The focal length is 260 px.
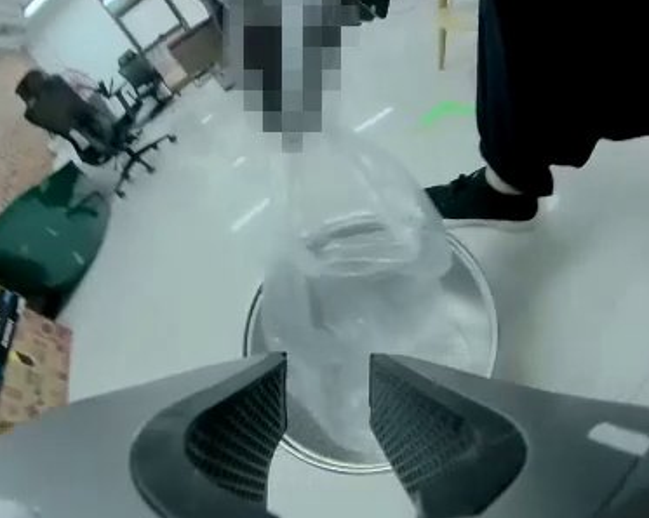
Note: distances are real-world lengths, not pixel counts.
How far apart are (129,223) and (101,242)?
384mm

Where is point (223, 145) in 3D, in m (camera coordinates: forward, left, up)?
(1.401, 0.599, 0.664)

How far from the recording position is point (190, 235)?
40.36 inches

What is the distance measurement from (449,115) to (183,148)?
184.4 cm

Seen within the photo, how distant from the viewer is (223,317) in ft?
2.356

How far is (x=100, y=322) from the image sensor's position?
104.8 centimetres

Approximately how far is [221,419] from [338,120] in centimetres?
113.7

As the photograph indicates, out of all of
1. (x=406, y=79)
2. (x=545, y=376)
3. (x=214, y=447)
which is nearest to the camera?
(x=214, y=447)

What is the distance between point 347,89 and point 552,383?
1.357 metres

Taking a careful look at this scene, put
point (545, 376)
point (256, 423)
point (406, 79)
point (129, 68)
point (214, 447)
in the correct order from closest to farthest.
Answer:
point (214, 447) → point (256, 423) → point (545, 376) → point (406, 79) → point (129, 68)

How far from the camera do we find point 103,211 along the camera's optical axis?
5.773ft

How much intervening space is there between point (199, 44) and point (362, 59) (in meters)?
2.912

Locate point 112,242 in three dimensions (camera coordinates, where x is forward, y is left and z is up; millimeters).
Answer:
(1477, 1415, 80)

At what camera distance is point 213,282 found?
2.665ft

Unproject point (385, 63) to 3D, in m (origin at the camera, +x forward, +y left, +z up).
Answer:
(1.162, -0.329, 1.041)

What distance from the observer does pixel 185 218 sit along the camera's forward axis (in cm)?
113.1

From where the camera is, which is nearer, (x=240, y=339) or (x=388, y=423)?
(x=388, y=423)

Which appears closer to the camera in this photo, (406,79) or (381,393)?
(381,393)

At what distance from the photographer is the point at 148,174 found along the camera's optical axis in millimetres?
1851

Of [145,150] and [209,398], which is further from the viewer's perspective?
[145,150]

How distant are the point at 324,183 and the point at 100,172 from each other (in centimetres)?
233.4

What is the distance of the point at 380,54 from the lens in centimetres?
125.2

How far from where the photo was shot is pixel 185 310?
0.805 meters
